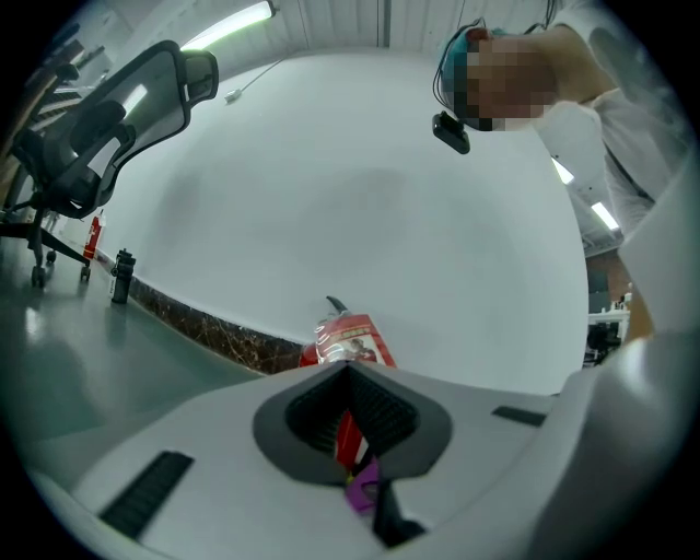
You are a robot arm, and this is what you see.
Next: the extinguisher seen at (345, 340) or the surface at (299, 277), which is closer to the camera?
The extinguisher seen at (345, 340) is nearer the lens.
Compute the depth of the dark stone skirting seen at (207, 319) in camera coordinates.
It's about 359 millimetres away.
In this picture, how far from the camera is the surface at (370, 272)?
369 millimetres from the camera.
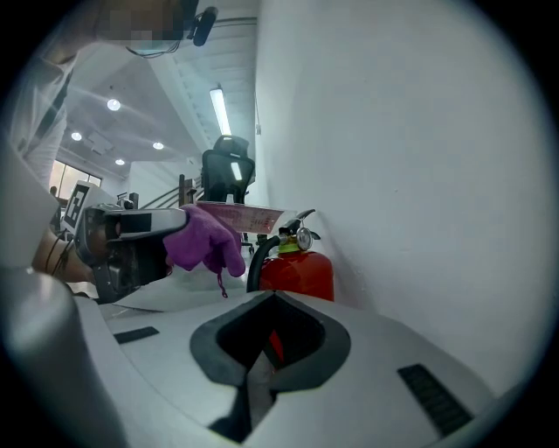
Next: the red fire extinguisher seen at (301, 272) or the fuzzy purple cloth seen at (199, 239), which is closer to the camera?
The fuzzy purple cloth is nearer the lens.
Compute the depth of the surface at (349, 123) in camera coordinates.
It's about 143 millimetres away.
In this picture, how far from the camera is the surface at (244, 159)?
1157 millimetres from the camera.
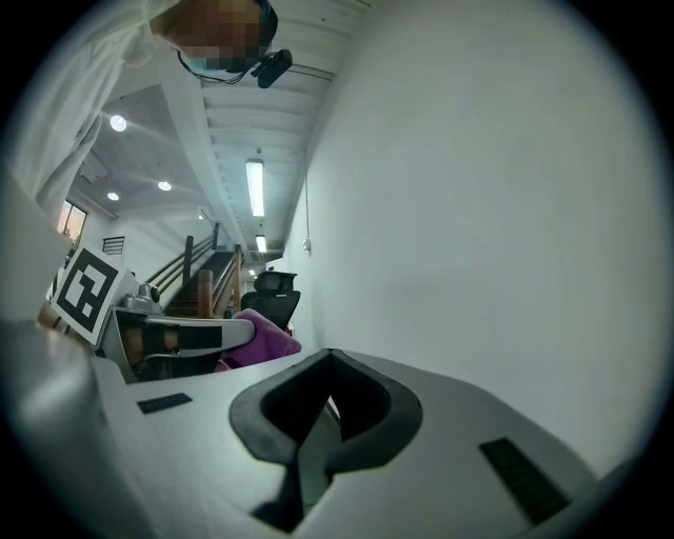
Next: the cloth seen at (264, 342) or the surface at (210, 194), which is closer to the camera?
The cloth seen at (264, 342) is nearer the lens.
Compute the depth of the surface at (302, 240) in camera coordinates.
It's about 1686 millimetres away.
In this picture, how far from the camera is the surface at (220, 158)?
1459 millimetres from the camera.
